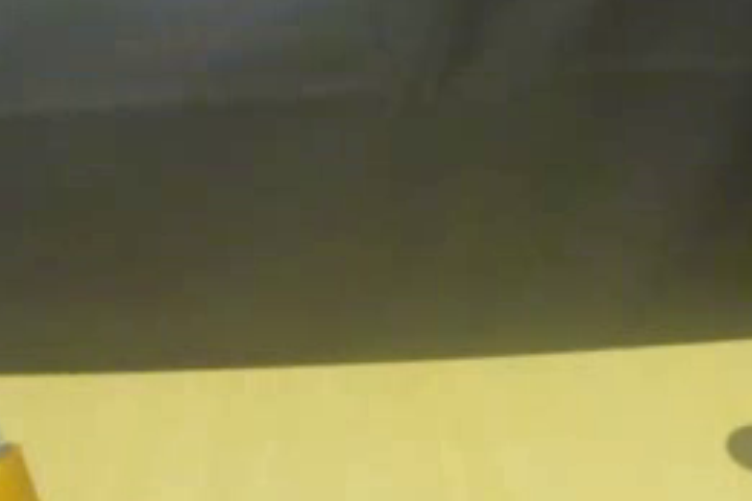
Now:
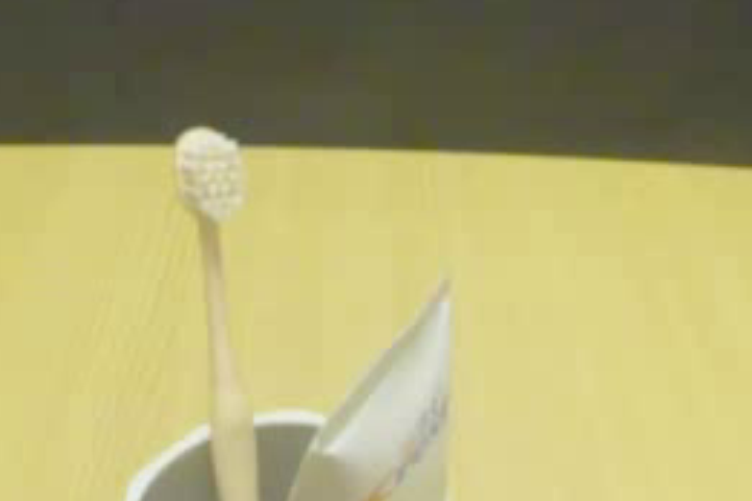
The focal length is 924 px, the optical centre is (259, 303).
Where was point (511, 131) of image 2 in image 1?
[341, 338]
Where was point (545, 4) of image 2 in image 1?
[356, 221]
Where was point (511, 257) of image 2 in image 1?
[310, 456]
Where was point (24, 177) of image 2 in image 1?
out of view
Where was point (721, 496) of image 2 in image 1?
out of view
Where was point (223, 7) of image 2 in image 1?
[75, 246]
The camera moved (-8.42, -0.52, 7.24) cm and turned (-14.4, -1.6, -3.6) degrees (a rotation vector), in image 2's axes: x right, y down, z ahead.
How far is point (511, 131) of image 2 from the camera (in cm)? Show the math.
In image 1: (341, 338)
Lens distortion: too large to triangulate
Depth: about 58.9 cm
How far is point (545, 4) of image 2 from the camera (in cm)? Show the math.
In image 1: (356, 221)
Lens distortion: too large to triangulate
Depth: about 53.1 cm
